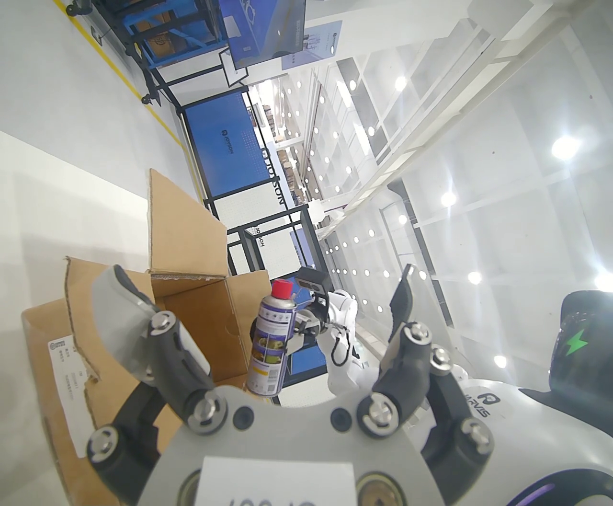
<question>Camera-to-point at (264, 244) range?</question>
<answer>The camera depth at the point at (264, 244) is 3.34 metres.</answer>
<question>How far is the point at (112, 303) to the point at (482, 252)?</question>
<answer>A string stretched from the point at (112, 303) to the point at (482, 252) would measure 5.42 metres.</answer>
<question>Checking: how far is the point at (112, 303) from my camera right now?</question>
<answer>The point at (112, 303) lies at roughly 0.08 metres from the camera.</answer>
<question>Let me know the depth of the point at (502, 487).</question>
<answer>The point at (502, 487) lies at roughly 0.25 metres from the camera.</answer>
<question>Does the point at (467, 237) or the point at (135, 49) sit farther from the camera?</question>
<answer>From the camera's viewpoint, the farther of the point at (467, 237) and the point at (135, 49) is the point at (467, 237).</answer>
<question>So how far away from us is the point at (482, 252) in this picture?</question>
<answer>Along the camera's viewing axis, the point at (482, 252) is 4.13 metres out.</answer>
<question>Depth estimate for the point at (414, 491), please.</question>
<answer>The point at (414, 491) lies at roughly 0.05 metres from the camera.</answer>
